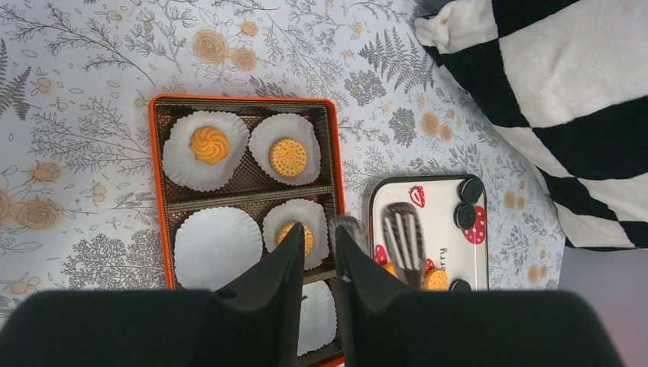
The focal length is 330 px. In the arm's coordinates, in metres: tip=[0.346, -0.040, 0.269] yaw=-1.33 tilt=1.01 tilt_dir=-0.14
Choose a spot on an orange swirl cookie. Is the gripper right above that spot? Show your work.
Orange swirl cookie: at (208, 141)
Where the gripper would land: (211, 210)
Offset right in the image: about -0.004 m
Offset up in the image: about 0.074 m
Image right, in the arm's axes = (cos(yaw), sin(yaw)) = (cos(-1.33), sin(-1.33)) = (0.238, -0.971)
Image up, in the arm's axes = (-sin(yaw), cos(yaw)) = (0.971, 0.238)
Move = offset right * image right + offset up * image up = -0.004 * (0.238, -0.971) + 0.074 * (0.971, 0.238) = (0.071, 0.021) m
Target = tip + move = (0.346, -0.040) + (0.071, 0.021) = (0.417, -0.019) m
Length of the move = sqrt(0.071^2 + 0.021^2) = 0.074 m
Lined up (within 0.02 m)? 0.074 >= 0.02, so no
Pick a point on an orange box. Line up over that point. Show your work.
Orange box: at (253, 193)
Where the gripper would land: (211, 210)
Offset right in the image: about 0.048 m
Offset up in the image: about 0.019 m
Image right, in the arm's axes = (cos(yaw), sin(yaw)) = (cos(-1.33), sin(-1.33)) = (0.238, -0.971)
Image up, in the arm's axes = (-sin(yaw), cos(yaw)) = (0.971, 0.238)
Move = offset right * image right + offset up * image up = 0.048 * (0.238, -0.971) + 0.019 * (0.971, 0.238) = (0.030, -0.042) m
Target = tip + move = (0.346, -0.040) + (0.030, -0.042) = (0.376, -0.082) m
Length of the move = sqrt(0.030^2 + (-0.042)^2) = 0.052 m
Already lined up (within 0.02 m)? 0.052 >= 0.02, so no
